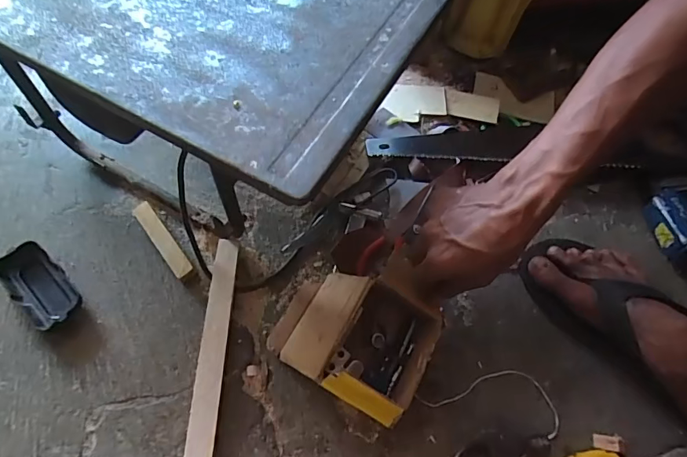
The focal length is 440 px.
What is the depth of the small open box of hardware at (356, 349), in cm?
45.7
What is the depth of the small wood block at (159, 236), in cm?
53.4
